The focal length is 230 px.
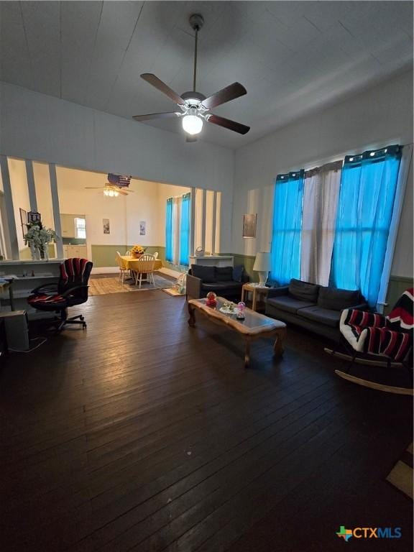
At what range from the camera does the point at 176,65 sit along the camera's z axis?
2.98 metres

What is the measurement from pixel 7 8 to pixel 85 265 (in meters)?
2.90

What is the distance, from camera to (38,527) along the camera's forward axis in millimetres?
1128

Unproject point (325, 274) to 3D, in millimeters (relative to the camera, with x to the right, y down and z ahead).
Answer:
(2043, -31, 3961)

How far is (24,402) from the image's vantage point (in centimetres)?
195

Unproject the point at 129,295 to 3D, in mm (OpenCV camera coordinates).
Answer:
(-1891, 479, 5559)

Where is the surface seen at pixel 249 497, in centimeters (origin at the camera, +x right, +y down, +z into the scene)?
(24, 125, 129)

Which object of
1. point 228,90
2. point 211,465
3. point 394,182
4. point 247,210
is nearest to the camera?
point 211,465

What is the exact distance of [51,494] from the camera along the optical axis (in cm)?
127

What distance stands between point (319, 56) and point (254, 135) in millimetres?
2254

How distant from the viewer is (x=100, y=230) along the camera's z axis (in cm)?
819

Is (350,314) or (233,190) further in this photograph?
(233,190)

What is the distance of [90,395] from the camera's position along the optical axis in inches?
81.2

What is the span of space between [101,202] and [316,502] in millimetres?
8917

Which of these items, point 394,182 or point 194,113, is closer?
point 194,113

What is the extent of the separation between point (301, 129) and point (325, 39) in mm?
1766

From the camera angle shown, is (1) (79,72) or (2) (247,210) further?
(2) (247,210)

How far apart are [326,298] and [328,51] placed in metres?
3.12

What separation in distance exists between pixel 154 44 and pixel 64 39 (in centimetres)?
105

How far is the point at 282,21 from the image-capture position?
2314mm

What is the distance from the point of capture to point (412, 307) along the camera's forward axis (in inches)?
92.2

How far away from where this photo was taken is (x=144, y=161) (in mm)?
4816

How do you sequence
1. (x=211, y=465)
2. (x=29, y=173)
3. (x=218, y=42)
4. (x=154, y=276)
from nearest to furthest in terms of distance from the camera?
(x=211, y=465), (x=218, y=42), (x=29, y=173), (x=154, y=276)
